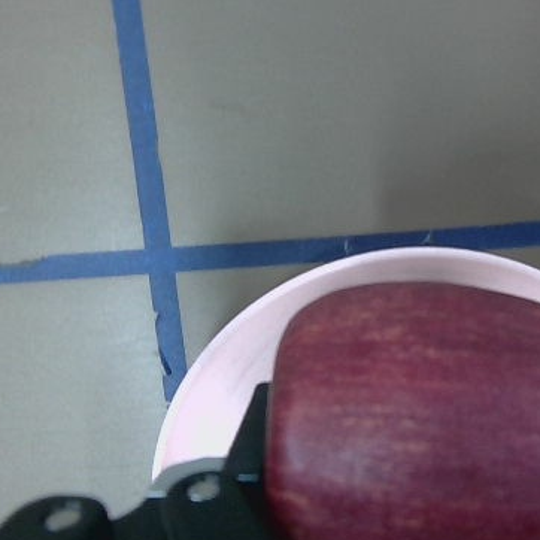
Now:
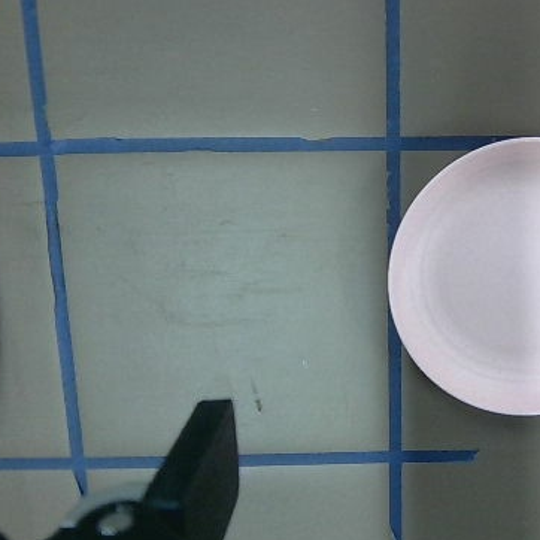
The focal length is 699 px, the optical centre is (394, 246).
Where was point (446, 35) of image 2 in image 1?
[235, 55]
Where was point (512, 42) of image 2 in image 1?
[363, 61]
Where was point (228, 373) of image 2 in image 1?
out of view
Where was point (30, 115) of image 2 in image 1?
out of view
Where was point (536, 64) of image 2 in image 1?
[412, 100]
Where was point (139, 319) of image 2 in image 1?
out of view
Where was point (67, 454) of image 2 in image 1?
out of view
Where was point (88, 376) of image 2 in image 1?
out of view
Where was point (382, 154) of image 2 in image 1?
[142, 280]
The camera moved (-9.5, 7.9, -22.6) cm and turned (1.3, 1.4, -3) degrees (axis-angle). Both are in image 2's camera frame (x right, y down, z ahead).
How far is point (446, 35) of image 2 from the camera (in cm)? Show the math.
Same point in image 1: (235, 55)
Lens distortion: small
Corrected for the turn = (235, 55) rotated by (-1.3, -1.4, 3) degrees = (228, 62)
Parallax in x = 228 - 446 = -218 px
Pixels from centre = 228 - 394 = -166 px
Depth = (focal length * move right - pixels from centre * move ahead) / parallax = (699 * (-9.5) - (-166) * (-22.6)) / (-218) = (-6640.5 - 3751.6) / (-218) = -10392.1 / (-218) = 47.7 cm
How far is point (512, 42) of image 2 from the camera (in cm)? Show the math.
Same point in image 1: (363, 61)
Lens distortion: small
Corrected for the turn = (363, 61) rotated by (-1.3, -1.4, 3) degrees = (355, 76)
Parallax in x = 355 - 512 = -157 px
Pixels from centre = 355 - 394 = -39 px
Depth = (focal length * move right - pixels from centre * move ahead) / parallax = (699 * (-9.5) - (-39) * (-22.6)) / (-157) = (-6640.5 - 881.4) / (-157) = -7521.9 / (-157) = 47.9 cm
